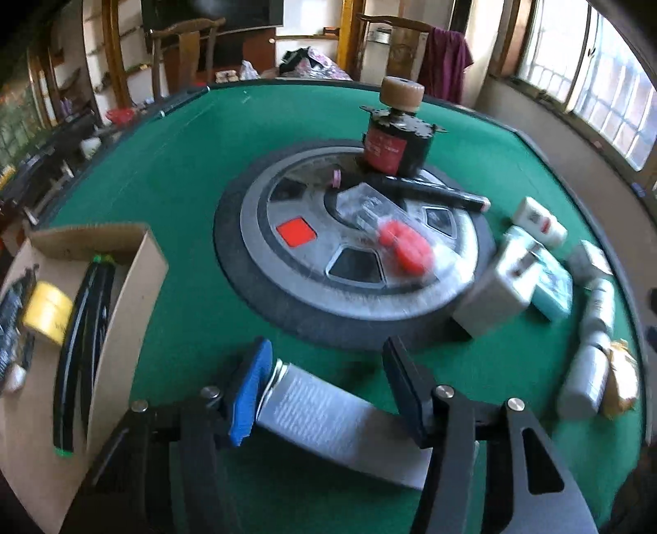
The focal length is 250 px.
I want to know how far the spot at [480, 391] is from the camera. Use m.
approximately 0.112 m

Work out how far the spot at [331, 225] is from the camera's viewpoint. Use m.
approximately 0.171 m

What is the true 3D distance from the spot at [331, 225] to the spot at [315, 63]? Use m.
approximately 1.701 m

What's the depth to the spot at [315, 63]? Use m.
approximately 1.200 m

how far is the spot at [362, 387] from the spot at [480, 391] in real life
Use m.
approximately 0.070 m

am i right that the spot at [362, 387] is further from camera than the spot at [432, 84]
no

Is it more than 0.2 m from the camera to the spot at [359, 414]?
no

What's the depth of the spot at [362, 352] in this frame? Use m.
approximately 0.125 m

